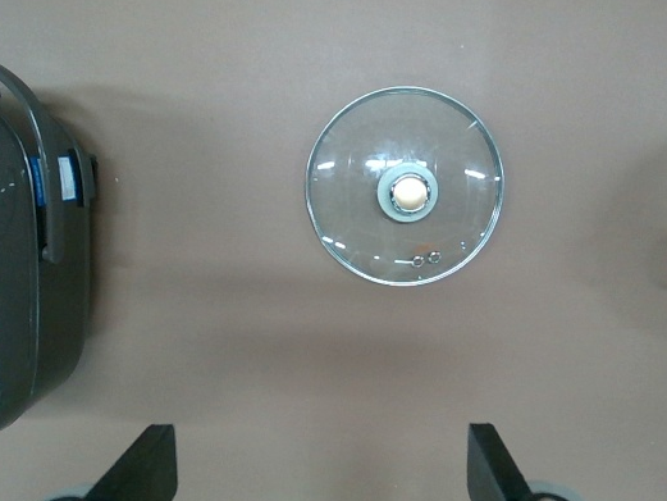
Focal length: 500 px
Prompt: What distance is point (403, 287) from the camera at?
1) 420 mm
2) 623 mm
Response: 2

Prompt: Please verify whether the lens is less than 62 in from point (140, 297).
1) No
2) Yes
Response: 2

